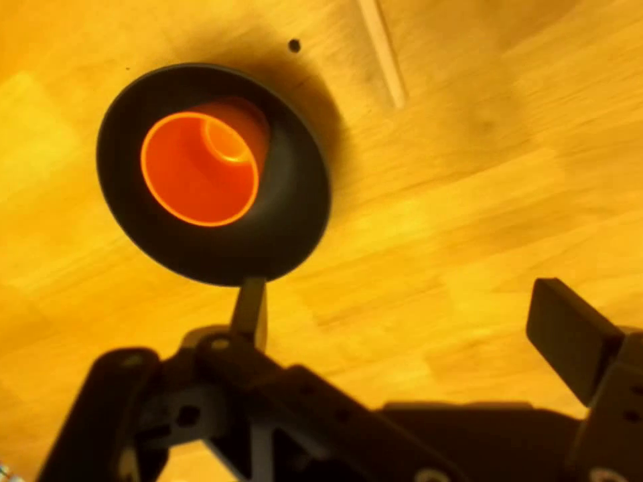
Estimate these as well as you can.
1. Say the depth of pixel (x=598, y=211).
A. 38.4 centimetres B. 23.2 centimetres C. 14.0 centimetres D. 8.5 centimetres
A. 38.4 centimetres
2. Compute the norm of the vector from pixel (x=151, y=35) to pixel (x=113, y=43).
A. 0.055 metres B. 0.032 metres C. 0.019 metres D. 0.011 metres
B. 0.032 metres
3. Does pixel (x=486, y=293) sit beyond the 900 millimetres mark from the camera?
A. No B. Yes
A. No
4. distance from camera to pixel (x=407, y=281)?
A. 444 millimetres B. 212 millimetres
A. 444 millimetres
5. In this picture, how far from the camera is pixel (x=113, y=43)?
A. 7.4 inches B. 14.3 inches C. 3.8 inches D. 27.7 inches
B. 14.3 inches
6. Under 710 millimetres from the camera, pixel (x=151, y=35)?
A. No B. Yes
B. Yes
